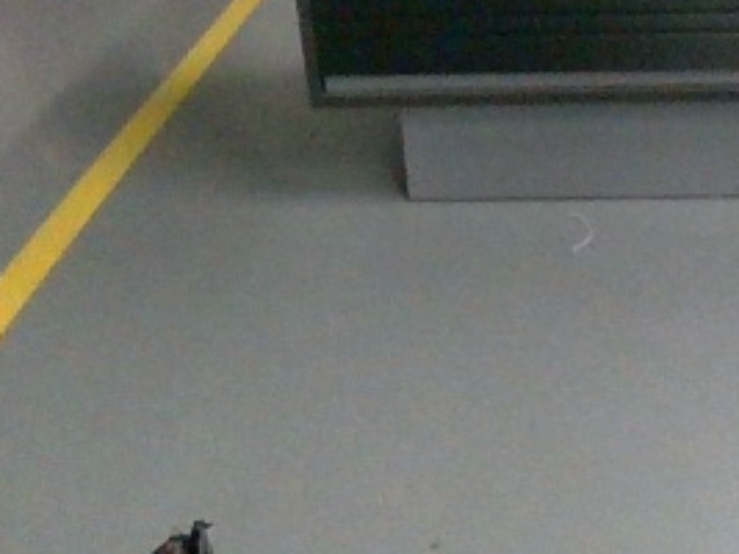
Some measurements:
Input: Is the surface at column 142, row 189 farther from the camera than the surface at column 446, row 40?
Output: yes
Input: How far is the surface at column 142, row 189 located from the surface at column 668, row 101, in cm? Use a full sentence.
Output: In the real scene, the surface at column 142, row 189 and the surface at column 668, row 101 are separated by 71 centimeters, point to point.
Input: Range to the surface at column 660, row 23, in cm? Use a full sentence.
Output: The surface at column 660, row 23 has a depth from the camera of 122 centimeters.
Input: Work out how far the surface at column 446, row 40 is from the surface at column 660, row 23. Give it in cm. Use a full sentence.
Output: The surface at column 446, row 40 and the surface at column 660, row 23 sit about 24 centimeters from each other.
Input: Tell me the distance between the camera and the surface at column 668, row 101. Give it in cm. Use a full sentence.
Output: The surface at column 668, row 101 is at a depth of 127 centimeters.
